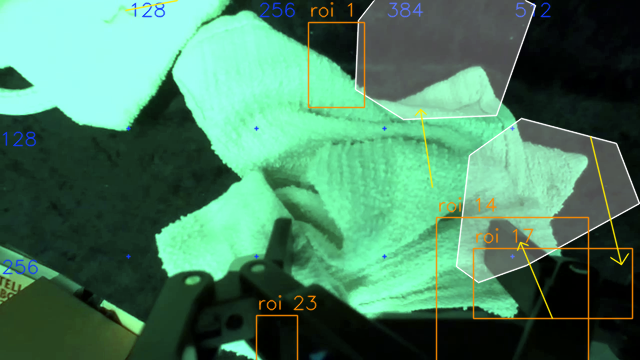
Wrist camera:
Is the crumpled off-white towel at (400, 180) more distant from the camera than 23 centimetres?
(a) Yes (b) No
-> (b) No
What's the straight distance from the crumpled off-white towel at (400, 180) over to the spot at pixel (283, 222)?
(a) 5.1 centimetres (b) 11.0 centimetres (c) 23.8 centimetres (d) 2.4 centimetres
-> (a) 5.1 centimetres
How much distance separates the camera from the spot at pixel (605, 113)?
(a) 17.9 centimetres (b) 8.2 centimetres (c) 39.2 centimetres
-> (a) 17.9 centimetres
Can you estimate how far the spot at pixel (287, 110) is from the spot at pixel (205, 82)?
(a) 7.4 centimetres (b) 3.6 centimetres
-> (b) 3.6 centimetres
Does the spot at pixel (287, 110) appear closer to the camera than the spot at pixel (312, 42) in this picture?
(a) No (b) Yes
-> (b) Yes
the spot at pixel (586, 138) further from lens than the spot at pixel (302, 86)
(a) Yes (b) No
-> (a) Yes
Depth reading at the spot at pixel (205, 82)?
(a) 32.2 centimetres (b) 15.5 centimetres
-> (b) 15.5 centimetres
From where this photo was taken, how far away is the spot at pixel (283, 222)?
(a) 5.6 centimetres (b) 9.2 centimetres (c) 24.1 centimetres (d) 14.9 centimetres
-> (d) 14.9 centimetres
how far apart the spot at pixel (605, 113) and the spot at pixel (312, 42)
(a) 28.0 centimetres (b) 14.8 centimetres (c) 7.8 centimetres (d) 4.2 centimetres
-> (b) 14.8 centimetres
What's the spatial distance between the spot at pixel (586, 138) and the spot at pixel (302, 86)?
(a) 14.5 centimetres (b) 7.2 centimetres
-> (a) 14.5 centimetres
